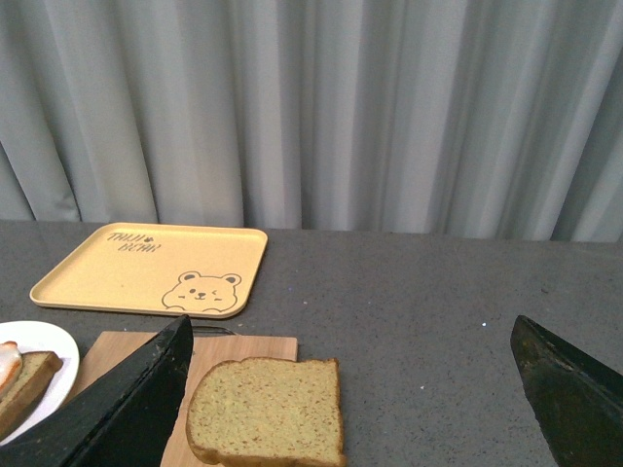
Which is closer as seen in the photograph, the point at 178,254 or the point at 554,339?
the point at 554,339

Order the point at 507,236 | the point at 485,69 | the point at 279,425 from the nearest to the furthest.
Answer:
the point at 279,425
the point at 485,69
the point at 507,236

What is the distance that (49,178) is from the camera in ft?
2.287

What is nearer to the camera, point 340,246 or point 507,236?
point 340,246

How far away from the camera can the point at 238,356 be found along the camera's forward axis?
0.446m

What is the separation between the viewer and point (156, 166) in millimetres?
698

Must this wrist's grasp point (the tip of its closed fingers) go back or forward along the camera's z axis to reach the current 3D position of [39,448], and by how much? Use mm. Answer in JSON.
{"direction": "back", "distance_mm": 41}

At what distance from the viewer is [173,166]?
685mm

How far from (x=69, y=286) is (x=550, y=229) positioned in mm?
819

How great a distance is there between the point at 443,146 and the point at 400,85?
0.408 feet

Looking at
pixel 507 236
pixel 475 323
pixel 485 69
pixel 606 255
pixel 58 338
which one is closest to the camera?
pixel 58 338

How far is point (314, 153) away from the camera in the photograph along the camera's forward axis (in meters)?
0.699

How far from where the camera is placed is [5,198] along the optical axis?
2.384 ft

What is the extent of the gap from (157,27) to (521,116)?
576 millimetres

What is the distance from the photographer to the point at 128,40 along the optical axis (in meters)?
0.594

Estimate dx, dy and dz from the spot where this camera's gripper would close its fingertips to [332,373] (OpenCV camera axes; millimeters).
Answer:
(13, 118, 304)

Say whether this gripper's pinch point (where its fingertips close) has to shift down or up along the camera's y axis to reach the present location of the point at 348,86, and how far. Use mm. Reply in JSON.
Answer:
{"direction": "up", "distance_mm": 265}

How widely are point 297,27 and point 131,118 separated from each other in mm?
309

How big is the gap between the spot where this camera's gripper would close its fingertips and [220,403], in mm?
323

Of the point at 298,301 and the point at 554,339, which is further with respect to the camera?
the point at 298,301

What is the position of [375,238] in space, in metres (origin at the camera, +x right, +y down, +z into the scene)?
(0.115, 0.001, 0.710)

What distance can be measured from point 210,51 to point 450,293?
509 mm

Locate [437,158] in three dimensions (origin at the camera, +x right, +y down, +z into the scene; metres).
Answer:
(0.214, -0.137, 0.661)

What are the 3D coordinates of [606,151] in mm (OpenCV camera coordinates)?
(491, -145, 639)

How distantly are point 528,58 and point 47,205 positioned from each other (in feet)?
2.817

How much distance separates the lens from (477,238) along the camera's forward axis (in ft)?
2.333

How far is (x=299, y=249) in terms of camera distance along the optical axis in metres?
0.678
